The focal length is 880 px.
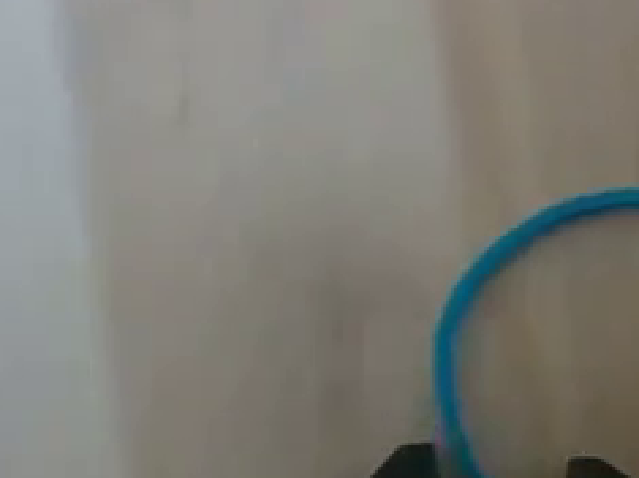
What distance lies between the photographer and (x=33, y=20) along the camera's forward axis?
4.11 inches

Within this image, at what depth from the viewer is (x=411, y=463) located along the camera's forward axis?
98 millimetres

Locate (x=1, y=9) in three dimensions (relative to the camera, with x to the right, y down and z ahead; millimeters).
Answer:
(-34, -25, 104)

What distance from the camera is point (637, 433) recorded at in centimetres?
10.3

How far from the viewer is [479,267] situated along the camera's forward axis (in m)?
0.105

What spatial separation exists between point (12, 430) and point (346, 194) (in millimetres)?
47

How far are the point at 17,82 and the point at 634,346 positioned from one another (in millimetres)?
78

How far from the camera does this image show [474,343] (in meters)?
0.104

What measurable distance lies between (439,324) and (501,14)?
0.122 ft

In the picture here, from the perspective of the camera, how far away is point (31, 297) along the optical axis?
0.342ft

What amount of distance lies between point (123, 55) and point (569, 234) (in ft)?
0.182

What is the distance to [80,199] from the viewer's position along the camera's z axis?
10.4cm

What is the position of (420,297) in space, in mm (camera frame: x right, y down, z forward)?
(12, 7, 105)

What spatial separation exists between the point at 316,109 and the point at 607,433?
0.052 metres

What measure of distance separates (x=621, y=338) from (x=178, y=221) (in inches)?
2.15

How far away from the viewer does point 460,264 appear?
105 millimetres

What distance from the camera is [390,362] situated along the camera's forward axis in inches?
4.11

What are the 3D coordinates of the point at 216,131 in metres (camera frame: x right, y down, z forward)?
(-0.011, -0.012, 0.105)
